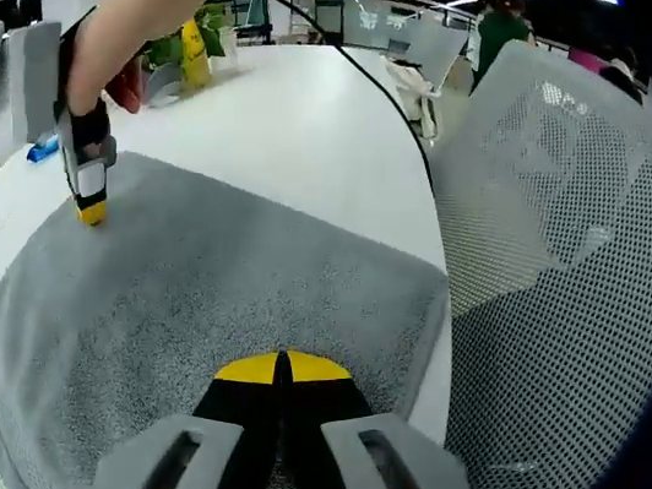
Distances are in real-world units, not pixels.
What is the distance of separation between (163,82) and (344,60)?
648 mm

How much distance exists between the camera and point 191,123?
315 millimetres

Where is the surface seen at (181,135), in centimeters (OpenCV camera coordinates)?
(-18.9, -14.6, 28.6)

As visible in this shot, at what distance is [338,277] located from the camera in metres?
0.151

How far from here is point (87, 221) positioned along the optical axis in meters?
0.143

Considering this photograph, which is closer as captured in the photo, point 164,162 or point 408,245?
point 408,245

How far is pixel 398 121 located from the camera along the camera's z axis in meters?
0.348

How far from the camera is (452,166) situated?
23.4cm

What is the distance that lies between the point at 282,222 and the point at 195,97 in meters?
0.426

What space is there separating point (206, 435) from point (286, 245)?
0.414 ft

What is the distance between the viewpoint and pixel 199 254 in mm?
153

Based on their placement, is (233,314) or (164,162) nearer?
(233,314)

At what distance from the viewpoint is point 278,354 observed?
0.108 metres

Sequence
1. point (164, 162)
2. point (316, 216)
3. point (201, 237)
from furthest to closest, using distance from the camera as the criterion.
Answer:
point (164, 162), point (316, 216), point (201, 237)

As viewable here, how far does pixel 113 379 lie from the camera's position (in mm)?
90

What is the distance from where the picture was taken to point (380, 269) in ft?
0.518

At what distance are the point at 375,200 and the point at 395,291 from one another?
0.092 meters

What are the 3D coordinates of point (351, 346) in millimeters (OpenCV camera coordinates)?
(14, 51, 124)

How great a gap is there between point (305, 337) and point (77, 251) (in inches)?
7.88

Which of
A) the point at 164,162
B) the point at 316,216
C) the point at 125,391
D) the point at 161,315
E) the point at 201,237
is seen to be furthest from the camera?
the point at 164,162

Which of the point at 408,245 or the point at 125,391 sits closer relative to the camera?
the point at 125,391

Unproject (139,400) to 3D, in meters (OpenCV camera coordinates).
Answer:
(-0.091, 0.082, 0.088)

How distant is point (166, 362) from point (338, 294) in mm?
101
